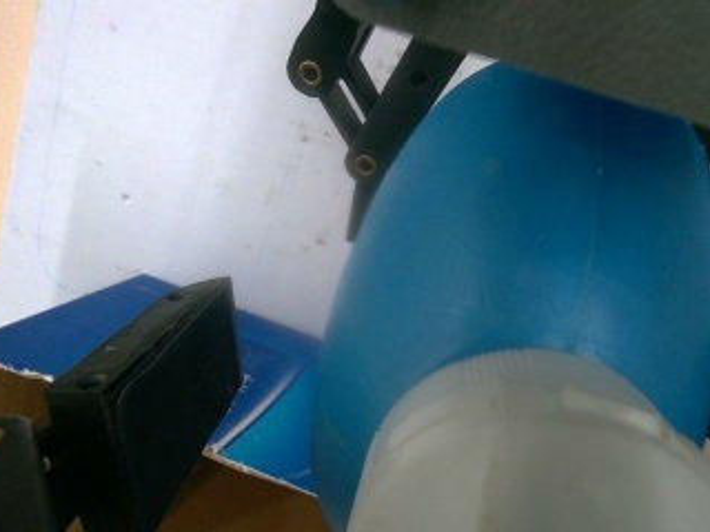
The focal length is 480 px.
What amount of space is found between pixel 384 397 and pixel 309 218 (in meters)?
0.31

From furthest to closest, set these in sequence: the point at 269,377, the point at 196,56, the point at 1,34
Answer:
the point at 1,34
the point at 196,56
the point at 269,377

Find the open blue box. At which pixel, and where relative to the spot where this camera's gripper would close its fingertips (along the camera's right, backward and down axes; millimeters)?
(267, 366), offset (-78, -215, 59)

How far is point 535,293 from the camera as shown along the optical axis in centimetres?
6.1

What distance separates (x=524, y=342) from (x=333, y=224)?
315 mm

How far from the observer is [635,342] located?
0.06 metres

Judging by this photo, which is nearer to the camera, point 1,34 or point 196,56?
point 196,56

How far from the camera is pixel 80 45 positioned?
37.0 cm

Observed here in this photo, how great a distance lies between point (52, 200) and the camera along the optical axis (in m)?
0.40

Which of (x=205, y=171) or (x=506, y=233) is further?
(x=205, y=171)

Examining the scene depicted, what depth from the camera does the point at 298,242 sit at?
0.38 m

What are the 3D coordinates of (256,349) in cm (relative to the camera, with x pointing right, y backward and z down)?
(-6.8, -34.5, 5.8)

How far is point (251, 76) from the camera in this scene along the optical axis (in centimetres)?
35.5

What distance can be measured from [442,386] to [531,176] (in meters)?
0.03

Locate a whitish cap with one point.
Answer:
[535, 451]

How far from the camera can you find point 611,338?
0.197ft

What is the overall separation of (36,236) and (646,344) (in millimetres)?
460

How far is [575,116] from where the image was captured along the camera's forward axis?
0.07 m

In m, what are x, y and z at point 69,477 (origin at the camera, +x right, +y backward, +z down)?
(-0.036, -0.065, 0.027)
